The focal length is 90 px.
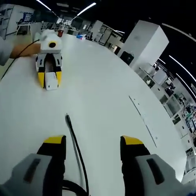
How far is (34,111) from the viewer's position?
0.536ft

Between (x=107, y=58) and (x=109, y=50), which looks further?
(x=109, y=50)

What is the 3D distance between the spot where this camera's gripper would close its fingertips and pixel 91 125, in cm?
9.4

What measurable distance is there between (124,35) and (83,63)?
381.6cm

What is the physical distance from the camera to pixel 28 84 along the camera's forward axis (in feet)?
0.66

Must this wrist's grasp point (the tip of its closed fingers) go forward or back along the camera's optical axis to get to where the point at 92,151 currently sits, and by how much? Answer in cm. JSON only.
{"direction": "forward", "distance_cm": 4.1}

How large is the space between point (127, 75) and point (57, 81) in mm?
657

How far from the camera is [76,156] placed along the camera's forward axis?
0.14 meters

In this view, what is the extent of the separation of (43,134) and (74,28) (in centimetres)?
594.3

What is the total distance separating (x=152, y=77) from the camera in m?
2.15

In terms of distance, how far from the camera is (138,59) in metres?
2.46

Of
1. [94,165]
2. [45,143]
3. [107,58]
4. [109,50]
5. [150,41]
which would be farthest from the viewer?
[150,41]

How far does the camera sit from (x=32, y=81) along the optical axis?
0.21m

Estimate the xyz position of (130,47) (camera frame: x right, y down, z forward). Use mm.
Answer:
(1219, -1880, 2672)

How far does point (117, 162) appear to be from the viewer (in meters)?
0.17

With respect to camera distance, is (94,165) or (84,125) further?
(84,125)

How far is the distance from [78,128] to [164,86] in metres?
3.37

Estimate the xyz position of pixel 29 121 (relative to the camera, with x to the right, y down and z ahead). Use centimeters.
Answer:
(-15.1, 5.1, 14.1)

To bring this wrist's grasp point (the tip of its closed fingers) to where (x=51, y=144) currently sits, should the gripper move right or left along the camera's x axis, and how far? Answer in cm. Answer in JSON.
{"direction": "left", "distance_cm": 5.4}

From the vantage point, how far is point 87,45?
0.98 meters

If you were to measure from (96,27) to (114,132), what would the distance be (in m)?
6.75

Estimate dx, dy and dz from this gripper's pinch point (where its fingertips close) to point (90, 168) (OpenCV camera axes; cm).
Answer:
(-1.8, 9.0, 0.8)

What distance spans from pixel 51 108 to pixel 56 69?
0.437 ft

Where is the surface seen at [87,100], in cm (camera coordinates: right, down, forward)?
(-3.5, 0.7, 27.8)

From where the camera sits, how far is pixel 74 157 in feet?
0.46

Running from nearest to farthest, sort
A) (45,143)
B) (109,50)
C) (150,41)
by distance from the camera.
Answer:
(45,143) < (109,50) < (150,41)

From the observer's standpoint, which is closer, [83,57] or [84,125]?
[84,125]
